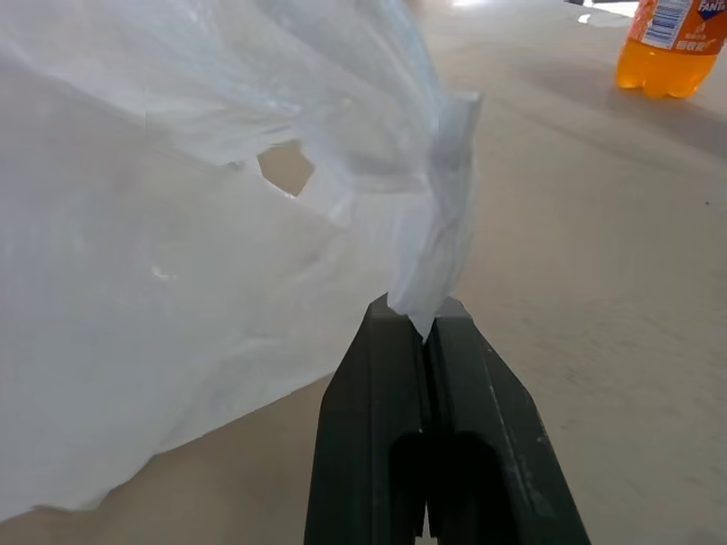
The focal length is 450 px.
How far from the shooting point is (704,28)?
0.28m

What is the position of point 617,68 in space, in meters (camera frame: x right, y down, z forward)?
(0.191, -0.155, 0.333)

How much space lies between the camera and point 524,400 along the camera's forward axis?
65 mm

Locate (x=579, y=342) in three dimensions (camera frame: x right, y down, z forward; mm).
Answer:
(66, 21, 135)

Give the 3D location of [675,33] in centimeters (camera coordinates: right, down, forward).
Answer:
(20.1, -15.6, 28.5)

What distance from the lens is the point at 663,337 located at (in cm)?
13.8

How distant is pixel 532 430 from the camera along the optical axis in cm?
6.2

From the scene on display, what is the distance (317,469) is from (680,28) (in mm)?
357

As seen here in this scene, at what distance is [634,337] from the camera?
0.14 metres

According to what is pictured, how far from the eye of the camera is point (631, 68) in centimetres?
31.7

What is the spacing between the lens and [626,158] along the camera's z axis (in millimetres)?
236

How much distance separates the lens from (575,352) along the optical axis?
132 millimetres

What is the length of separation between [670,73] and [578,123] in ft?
0.31

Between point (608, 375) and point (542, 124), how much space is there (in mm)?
186

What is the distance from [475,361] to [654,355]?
0.10 m

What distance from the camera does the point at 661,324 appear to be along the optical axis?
143 millimetres
